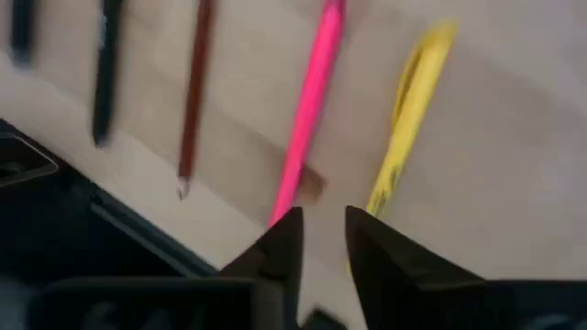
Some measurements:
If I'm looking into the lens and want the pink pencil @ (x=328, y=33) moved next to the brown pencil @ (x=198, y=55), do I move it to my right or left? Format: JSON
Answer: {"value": "right"}
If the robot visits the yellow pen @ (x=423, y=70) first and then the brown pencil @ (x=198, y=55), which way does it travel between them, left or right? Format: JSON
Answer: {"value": "left"}
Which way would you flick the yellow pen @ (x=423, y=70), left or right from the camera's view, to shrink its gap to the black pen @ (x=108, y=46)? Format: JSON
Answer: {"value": "left"}
